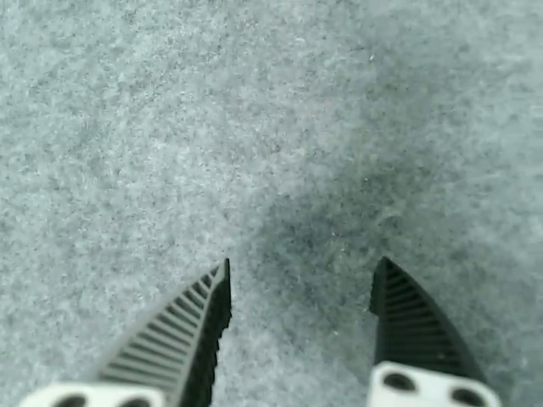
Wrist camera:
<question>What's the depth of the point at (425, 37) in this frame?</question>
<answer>13.6 centimeters, roughly.</answer>
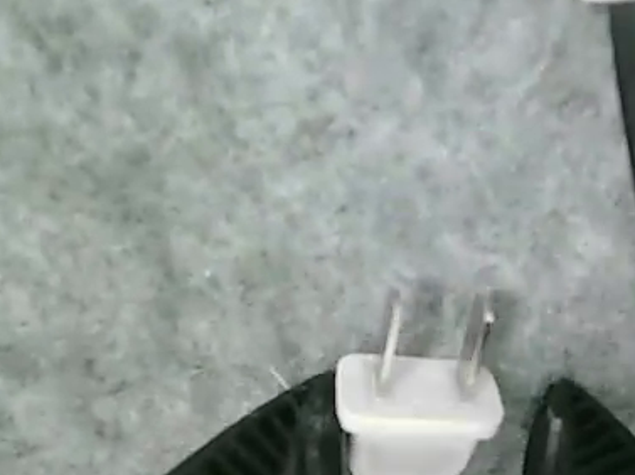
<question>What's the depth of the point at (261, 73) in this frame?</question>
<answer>11.0 centimeters, roughly.</answer>
